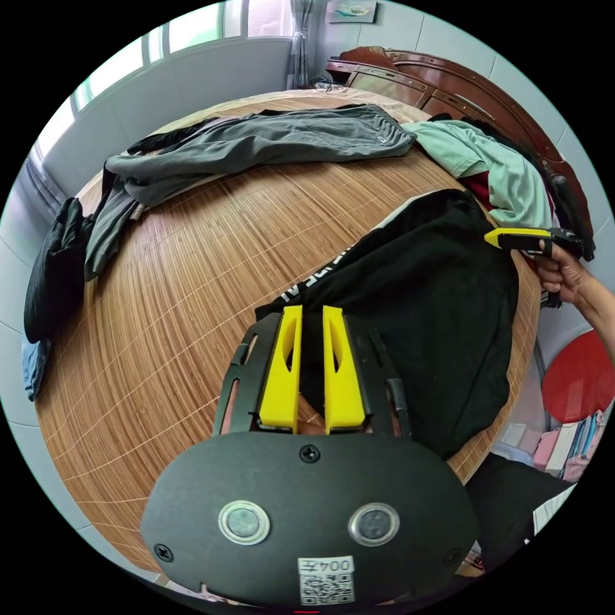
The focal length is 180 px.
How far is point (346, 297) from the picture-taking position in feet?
0.62

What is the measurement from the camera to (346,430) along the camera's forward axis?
61 millimetres

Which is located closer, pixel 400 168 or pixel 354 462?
pixel 354 462

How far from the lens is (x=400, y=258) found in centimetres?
20.0

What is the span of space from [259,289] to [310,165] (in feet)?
0.93

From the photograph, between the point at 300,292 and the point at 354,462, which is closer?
the point at 354,462

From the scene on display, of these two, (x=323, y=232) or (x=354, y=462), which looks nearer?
(x=354, y=462)

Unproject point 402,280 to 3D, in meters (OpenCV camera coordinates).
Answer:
(0.112, -0.039, 0.198)

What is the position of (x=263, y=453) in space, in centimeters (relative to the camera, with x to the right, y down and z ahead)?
(-1.4, 4.3, 4.5)

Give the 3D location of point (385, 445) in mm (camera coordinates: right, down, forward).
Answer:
(25, 43, 47)

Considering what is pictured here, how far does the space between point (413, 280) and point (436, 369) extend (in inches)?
4.37

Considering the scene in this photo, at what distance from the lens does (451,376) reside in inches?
6.69

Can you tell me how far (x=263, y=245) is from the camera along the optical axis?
0.22 meters

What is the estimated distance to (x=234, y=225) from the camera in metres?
0.23

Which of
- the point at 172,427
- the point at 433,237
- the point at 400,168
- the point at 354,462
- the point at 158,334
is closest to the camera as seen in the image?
the point at 354,462

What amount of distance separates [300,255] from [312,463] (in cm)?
21.2

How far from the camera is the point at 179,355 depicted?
0.17 meters

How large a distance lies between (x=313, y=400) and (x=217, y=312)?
141 mm

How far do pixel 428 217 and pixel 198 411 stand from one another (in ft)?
1.35

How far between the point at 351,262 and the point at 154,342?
25.6 cm

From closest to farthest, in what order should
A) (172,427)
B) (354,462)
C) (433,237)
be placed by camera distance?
(354,462)
(172,427)
(433,237)

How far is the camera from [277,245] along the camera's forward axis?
223mm

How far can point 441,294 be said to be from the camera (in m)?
0.20
